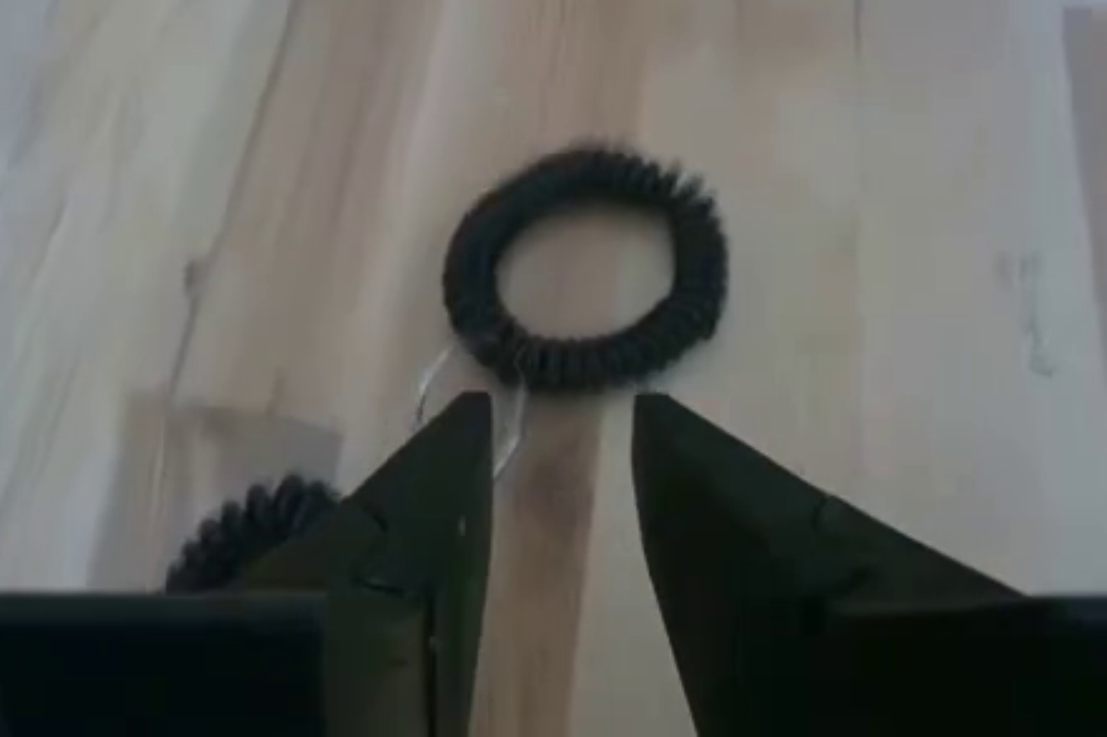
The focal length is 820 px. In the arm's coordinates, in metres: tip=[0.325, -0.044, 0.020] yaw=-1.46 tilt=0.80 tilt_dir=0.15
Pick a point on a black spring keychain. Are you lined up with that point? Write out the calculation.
Black spring keychain: at (587, 267)
Where the gripper would land, going straight down: (563, 484)
Offset right in the image ≈ 0.006 m
Offset up in the image ≈ 0.040 m
Image right, in the arm's axes = (cos(yaw), sin(yaw)) = (cos(-1.46), sin(-1.46)) = (0.111, -0.994)
Image up, in the arm's axes = (-sin(yaw), cos(yaw)) = (0.994, 0.111)
Move = offset right × image right + offset up × image up = 0.006 × (0.111, -0.994) + 0.040 × (0.994, 0.111) = (0.040, -0.002) m
Goal = tip + move = (0.325, -0.044) + (0.040, -0.002) = (0.365, -0.046) m
Length of the move = √(0.040² + (-0.002)²) = 0.040 m
Lined up (within 0.02 m)? 0.040 ≥ 0.02, so no
